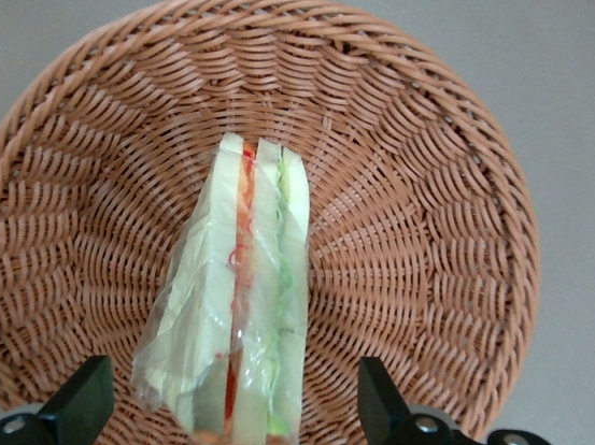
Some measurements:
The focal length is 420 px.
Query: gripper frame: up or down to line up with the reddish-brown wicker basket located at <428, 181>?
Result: Move the gripper up.
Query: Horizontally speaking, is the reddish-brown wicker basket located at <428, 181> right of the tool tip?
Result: yes
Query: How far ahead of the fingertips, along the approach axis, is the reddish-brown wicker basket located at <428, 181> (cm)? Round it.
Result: Looks like 8 centimetres.
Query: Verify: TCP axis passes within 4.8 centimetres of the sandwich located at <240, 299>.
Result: yes
